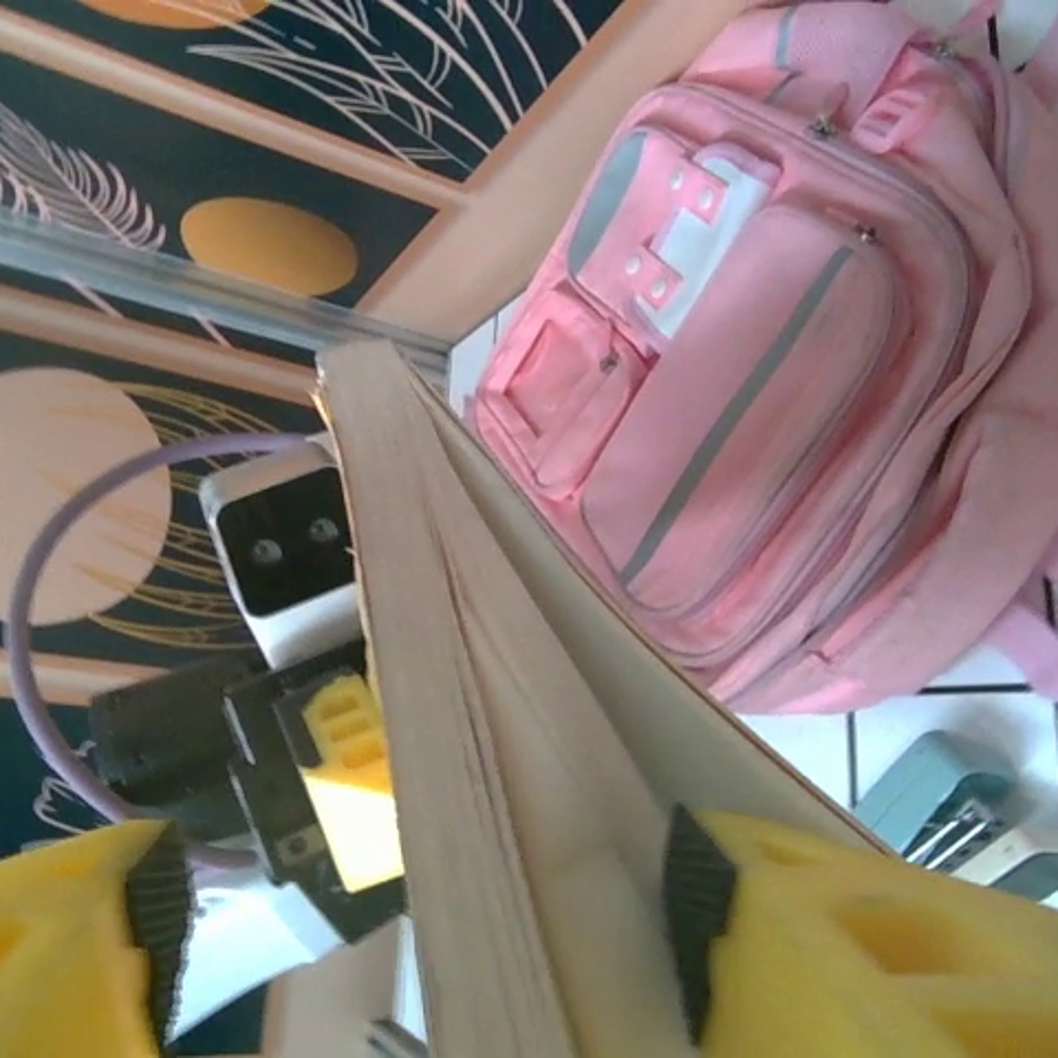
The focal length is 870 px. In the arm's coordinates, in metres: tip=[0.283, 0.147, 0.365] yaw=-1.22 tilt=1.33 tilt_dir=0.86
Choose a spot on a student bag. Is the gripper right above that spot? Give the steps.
Student bag: at (759, 375)
Going straight down, the gripper lands at: (509, 867)
Gap right in the picture ≈ -0.134 m, ignoring height (the point only appears right of the landing spot because of the viewpoint)
Gap up in the picture ≈ 0.280 m
Picture right, in the arm's axes = (cos(yaw), sin(yaw)) = (cos(-1.22), sin(-1.22)) = (0.344, -0.939)
Picture up, in the arm's axes = (-sin(yaw), cos(yaw)) = (0.939, 0.344)
Move = gap right · picture right + gap up · picture up = -0.134 · (0.344, -0.939) + 0.280 · (0.939, 0.344) = (0.217, 0.222) m
New position = tip + move = (0.283, 0.147) + (0.217, 0.222) = (0.500, 0.369) m
Distance to move = √(0.217² + 0.222²) = 0.310 m
Lined up (within 0.02 m)? 0.310 ≥ 0.02, so no
